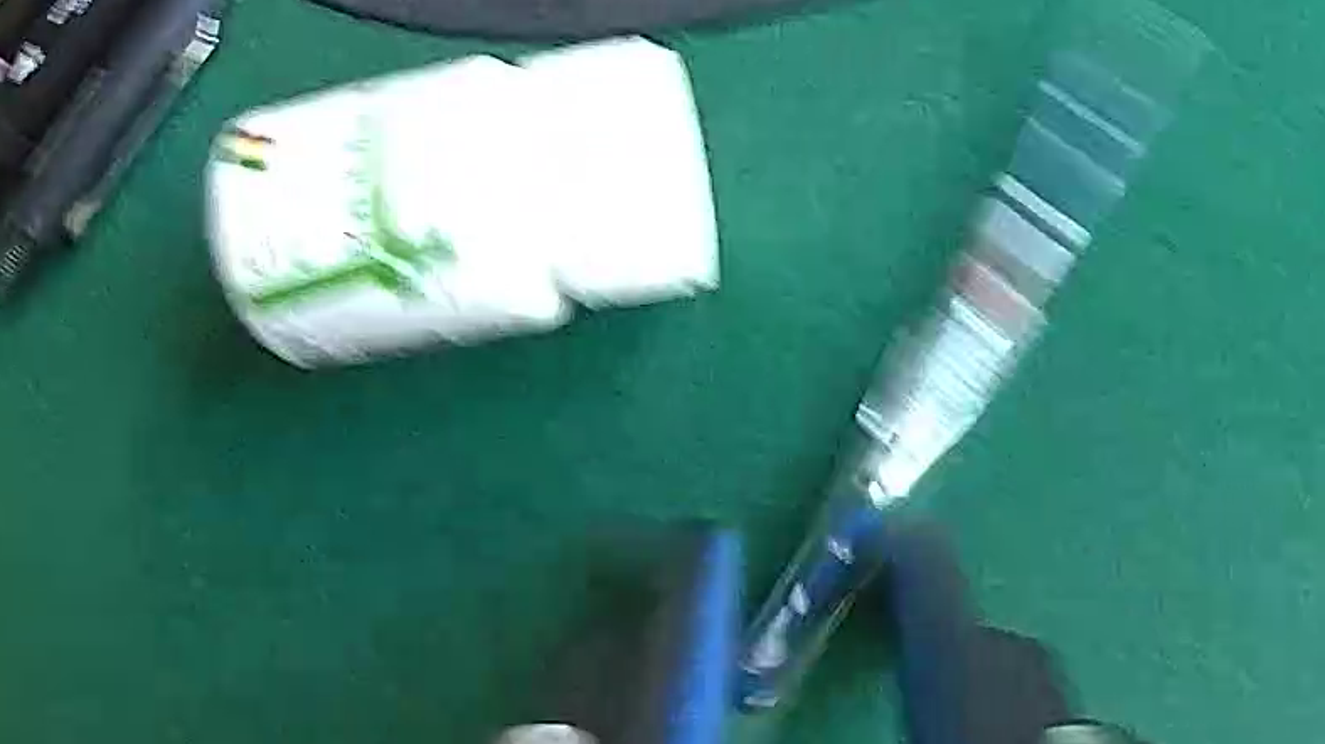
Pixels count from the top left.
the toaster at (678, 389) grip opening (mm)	no toaster in view
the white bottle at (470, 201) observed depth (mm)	112
